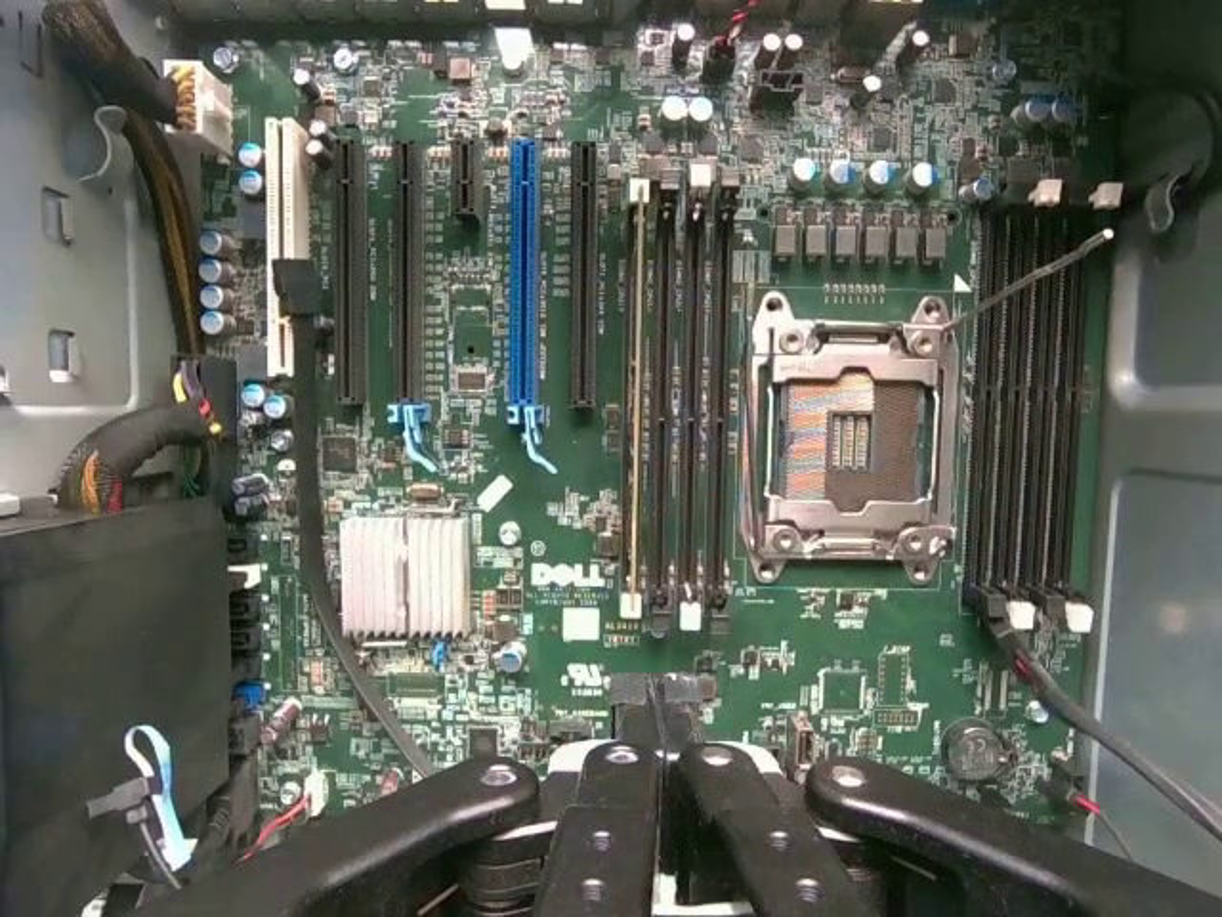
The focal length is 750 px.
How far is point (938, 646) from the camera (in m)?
0.272
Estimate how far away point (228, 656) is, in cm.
24.7
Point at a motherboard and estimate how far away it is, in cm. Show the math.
Position in the image: (663, 415)
Edges: (243, 411), (1096, 411)
Apparent size = 1096 - 243 = 853 px
Real size ≈ 30.1 cm
Distance = focal length × real size / apparent size = 750 × 30.1 / 853 = 26.5 cm
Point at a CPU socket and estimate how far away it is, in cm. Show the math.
Position in the image: (850, 400)
Edges: (848, 558), (852, 323)
Apparent size = √((852 - 848)² + (558 - 323)²) = 235 px
Real size ≈ 8.2 cm
Distance = focal length × real size / apparent size = 750 × 8.2 / 235 = 26.2 cm
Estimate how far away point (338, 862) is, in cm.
8.0
